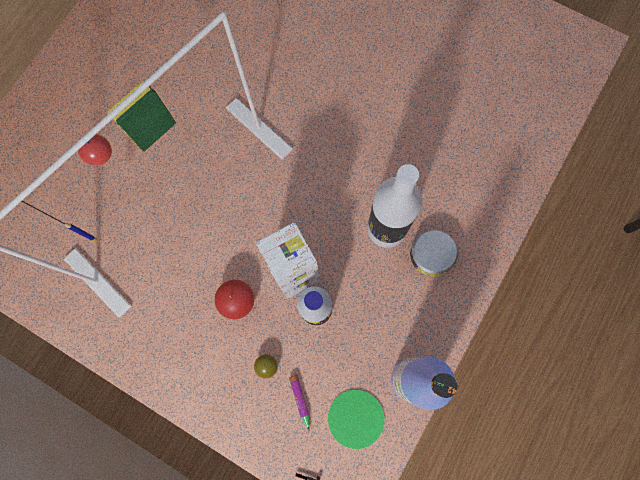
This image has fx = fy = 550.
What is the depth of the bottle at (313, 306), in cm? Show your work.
Physical size ≈ 5.6 cm
Edges: (297, 306), (331, 306)
Size in the image = 331 - 297 = 34 px
Distance = focal length · physical size / size in the image = 550 · 5.6 / 34 = 90.6 cm
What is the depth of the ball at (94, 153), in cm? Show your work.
Physical size ≈ 3.9 cm
Edges: (86, 162), (107, 141)
Size in the image = √((107 - 86)² + (162 - 141)²) = 30 px
Distance = focal length · physical size / size in the image = 550 · 3.9 / 30 = 71.5 cm
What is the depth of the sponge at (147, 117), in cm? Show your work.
Physical size ≈ 6.7 cm
Edges: (128, 135), (163, 103)
Size in the image = √((163 - 128)² + (135 - 103)²) = 47 px
Distance = focal length · physical size / size in the image = 550 · 6.7 / 47 = 78.4 cm
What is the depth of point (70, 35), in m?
1.158
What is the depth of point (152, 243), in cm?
105.1
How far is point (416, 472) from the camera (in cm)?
154.6
